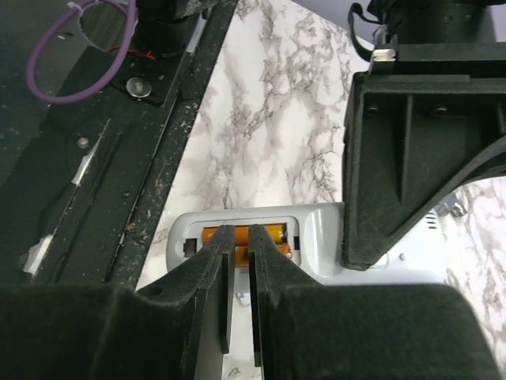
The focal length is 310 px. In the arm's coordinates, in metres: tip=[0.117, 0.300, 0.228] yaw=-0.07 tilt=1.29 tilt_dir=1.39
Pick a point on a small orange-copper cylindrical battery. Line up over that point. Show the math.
Small orange-copper cylindrical battery: at (241, 251)
Where the gripper would land: (240, 234)
Offset right in the image ≈ 0.001 m
Offset up in the image ≈ -0.009 m
Image right, in the arm's axes = (cos(yaw), sin(yaw)) = (cos(-0.07), sin(-0.07)) = (0.998, -0.070)
Image up, in the arm's axes = (-sin(yaw), cos(yaw)) = (0.070, 0.998)
Move = offset right · image right + offset up · image up = 0.001 · (0.998, -0.070) + (-0.009) · (0.070, 0.998) = (0.000, -0.009) m
Target = tip + move = (0.117, 0.300) + (0.000, -0.009) = (0.117, 0.291) m
Distance to move = √(0.000² + (-0.009)²) = 0.009 m
Lined up to begin with (within 0.02 m)? 0.009 < 0.02, so yes
